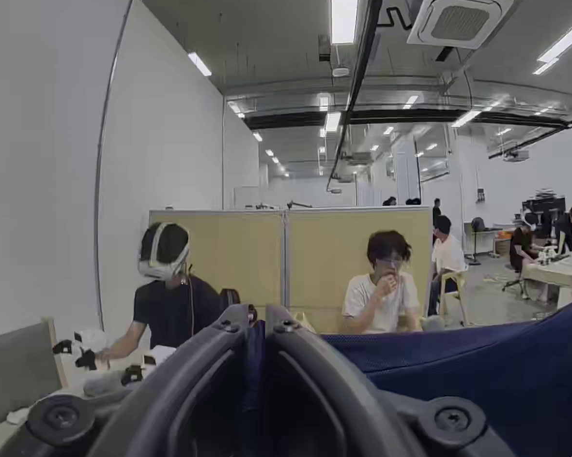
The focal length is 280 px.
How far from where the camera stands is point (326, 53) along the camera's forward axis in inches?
218.83

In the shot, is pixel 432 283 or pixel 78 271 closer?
pixel 78 271

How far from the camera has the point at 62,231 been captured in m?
1.11

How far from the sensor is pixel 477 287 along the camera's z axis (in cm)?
416.8

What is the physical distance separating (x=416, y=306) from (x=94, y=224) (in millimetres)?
1915

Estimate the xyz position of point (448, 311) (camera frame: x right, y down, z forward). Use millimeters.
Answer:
(2074, 1110, 3090)

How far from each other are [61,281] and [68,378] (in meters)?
0.54

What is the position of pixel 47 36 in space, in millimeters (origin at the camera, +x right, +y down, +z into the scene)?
(-1186, -928, 769)

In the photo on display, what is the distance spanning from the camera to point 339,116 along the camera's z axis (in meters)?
5.65

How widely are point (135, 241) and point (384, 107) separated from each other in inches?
264.67

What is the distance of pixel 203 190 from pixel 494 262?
6.76 meters

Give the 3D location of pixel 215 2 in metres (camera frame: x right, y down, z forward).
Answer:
(-1.194, -4.071, 3.692)

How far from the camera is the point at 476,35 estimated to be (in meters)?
2.19

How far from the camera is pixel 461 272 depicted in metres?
2.73

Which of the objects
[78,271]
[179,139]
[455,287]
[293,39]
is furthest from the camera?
[293,39]

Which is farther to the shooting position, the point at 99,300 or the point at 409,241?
the point at 409,241

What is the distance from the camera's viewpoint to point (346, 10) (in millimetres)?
2195

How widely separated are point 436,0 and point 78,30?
3004 millimetres

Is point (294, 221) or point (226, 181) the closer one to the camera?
point (294, 221)

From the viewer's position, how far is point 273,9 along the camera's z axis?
401.8cm

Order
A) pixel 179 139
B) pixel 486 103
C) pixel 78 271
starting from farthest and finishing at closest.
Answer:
pixel 486 103, pixel 179 139, pixel 78 271

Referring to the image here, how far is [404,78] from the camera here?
20.932 feet

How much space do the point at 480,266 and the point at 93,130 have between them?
726.5 centimetres
